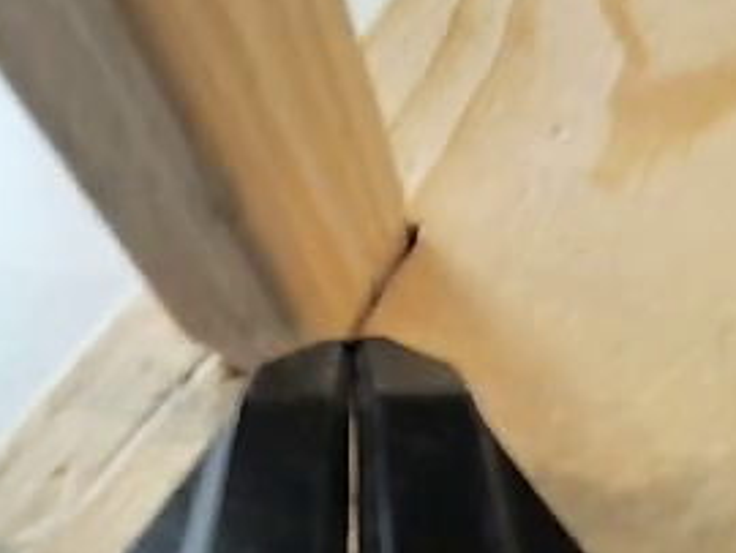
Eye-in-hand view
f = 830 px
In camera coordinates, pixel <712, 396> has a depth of 0.106 meters.
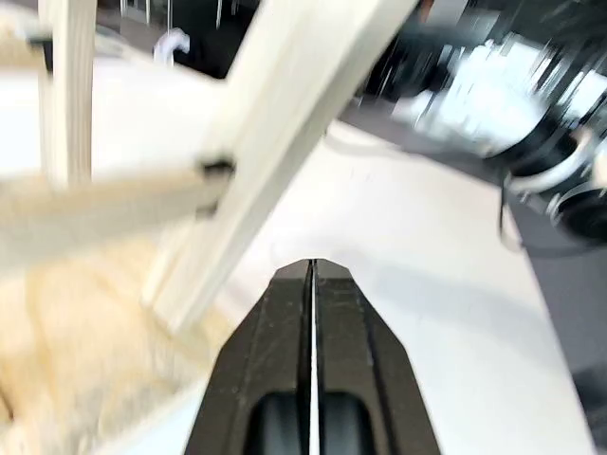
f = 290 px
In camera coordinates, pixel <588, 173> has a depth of 0.224 meters.
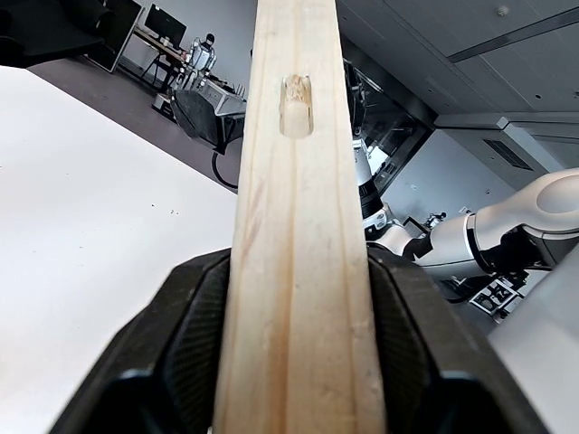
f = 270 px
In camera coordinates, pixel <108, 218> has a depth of 0.340 meters.
